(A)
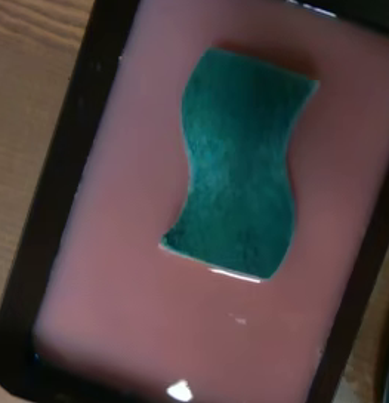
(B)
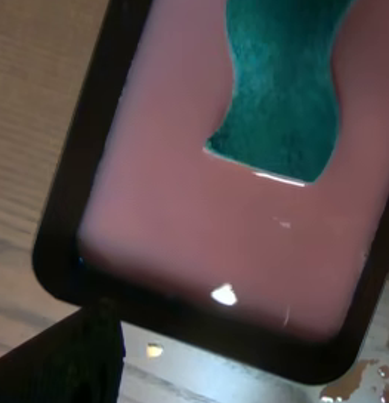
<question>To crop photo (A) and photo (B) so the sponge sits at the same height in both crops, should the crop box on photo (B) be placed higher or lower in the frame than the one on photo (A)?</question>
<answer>higher</answer>
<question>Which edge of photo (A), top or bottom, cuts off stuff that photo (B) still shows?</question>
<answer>bottom</answer>
